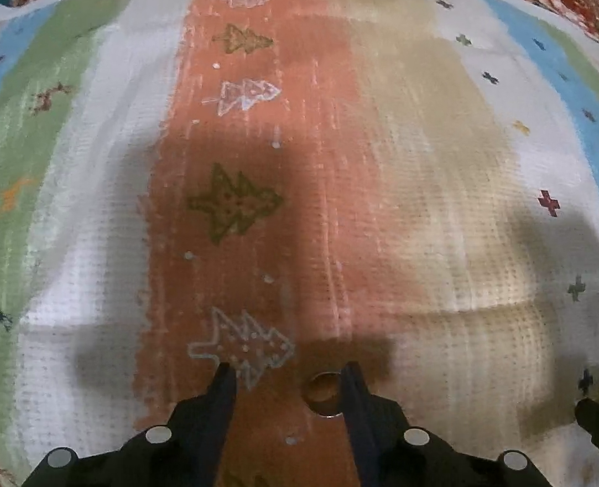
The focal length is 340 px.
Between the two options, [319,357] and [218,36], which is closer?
[319,357]

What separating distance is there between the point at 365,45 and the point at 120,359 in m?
0.242

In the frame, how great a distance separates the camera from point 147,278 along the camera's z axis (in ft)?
0.436

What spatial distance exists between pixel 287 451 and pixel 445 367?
0.251 feet

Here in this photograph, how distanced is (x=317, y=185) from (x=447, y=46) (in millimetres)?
190

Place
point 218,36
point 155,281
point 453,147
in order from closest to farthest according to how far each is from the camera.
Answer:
point 155,281 → point 453,147 → point 218,36

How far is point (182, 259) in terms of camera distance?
138 millimetres

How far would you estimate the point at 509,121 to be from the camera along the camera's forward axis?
199mm

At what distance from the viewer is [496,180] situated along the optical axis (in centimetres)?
17.5

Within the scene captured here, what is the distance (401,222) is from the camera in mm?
158

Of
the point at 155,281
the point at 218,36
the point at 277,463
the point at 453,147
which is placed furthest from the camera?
the point at 218,36

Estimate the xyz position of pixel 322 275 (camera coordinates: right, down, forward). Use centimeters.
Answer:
(1.0, 1.3, 14.3)

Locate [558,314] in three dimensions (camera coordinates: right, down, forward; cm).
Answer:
(14.5, 3.3, 14.6)

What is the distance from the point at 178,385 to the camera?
0.117 meters

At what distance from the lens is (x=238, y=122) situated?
0.170 metres

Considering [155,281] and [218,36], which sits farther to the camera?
[218,36]

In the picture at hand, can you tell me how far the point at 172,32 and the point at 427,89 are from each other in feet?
0.599

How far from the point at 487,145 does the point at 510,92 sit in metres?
0.084

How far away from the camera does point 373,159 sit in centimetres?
17.1

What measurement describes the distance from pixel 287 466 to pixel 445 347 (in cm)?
8.4

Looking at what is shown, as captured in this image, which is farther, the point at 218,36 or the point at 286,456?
the point at 218,36

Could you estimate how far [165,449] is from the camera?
6.6cm

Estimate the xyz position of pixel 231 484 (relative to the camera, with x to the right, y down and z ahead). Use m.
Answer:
(-0.026, 0.090, 0.103)
